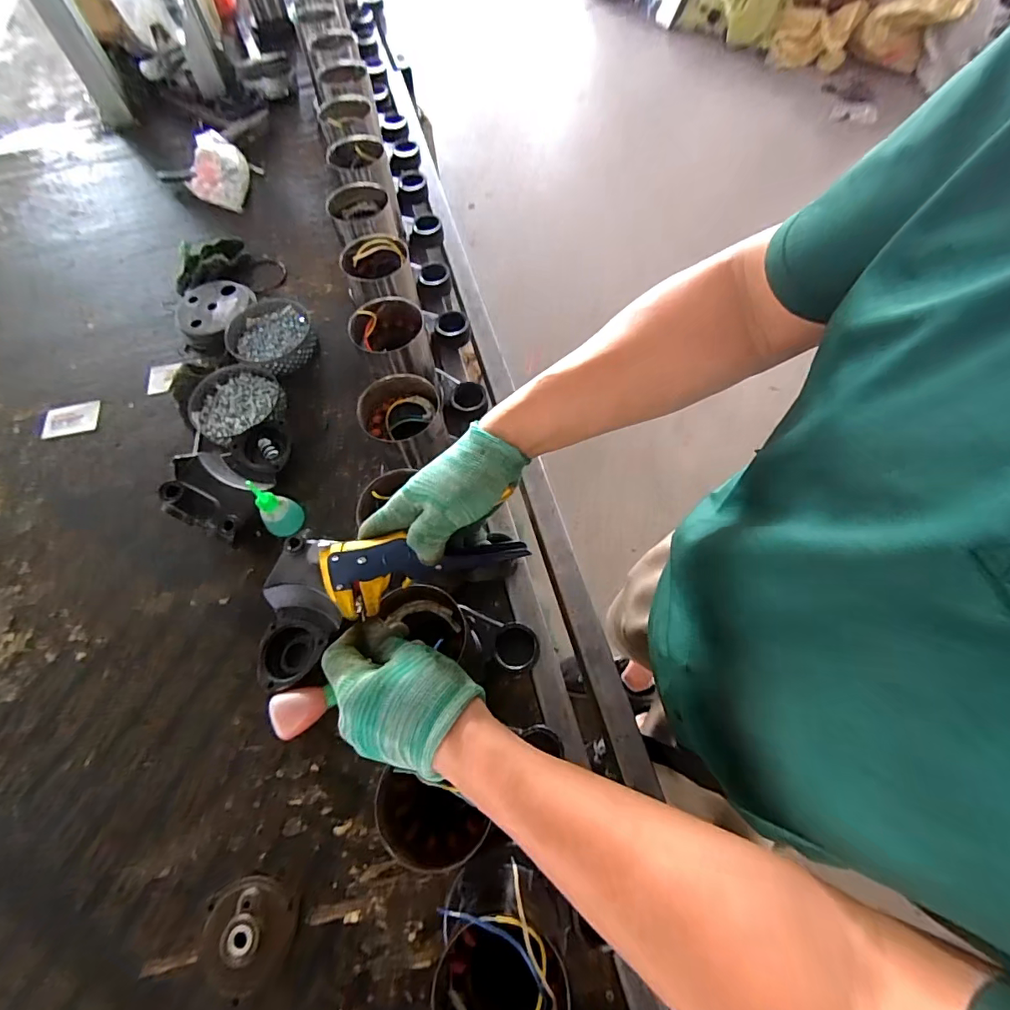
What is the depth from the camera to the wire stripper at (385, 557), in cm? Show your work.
Opposite edges: (321, 580), (528, 553)
Real size parallel to the image plane ≈ 17.8 cm
Size in the image = √((528 − 321)² + (580 − 553)²) = 209 px
Focal length ≈ 490 px
Distance = focal length × real size / size in the image = 490 × 17.8 / 209 = 41.7 cm
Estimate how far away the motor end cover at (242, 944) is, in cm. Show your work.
Opposite edges: (251, 875), (251, 995)
Real size parallel to the image plane ≈ 11.8 cm
Size in the image = 995 − 875 = 120 px
Distance = focal length × real size / size in the image = 490 × 11.8 / 120 = 48.2 cm
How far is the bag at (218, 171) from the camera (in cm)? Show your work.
Opposite edges: (221, 135), (207, 203)
Real size parallel to the image plane ≈ 14.0 cm
Size in the image = √((221 − 207)² + (203 − 135)²) = 69 px
Distance = focal length × real size / size in the image = 490 × 14.0 / 69 = 99.4 cm
